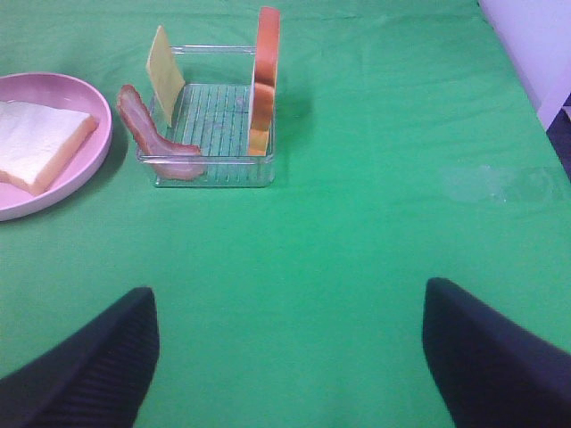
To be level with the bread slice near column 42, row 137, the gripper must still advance 35.9 cm.
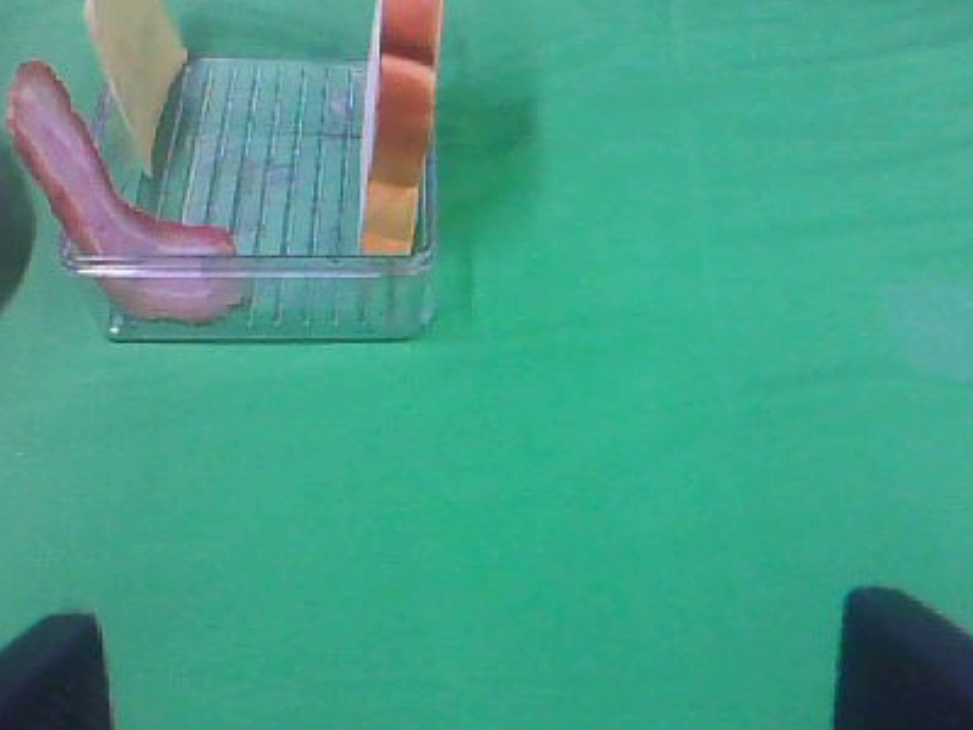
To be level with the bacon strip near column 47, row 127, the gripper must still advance 32.3 cm.
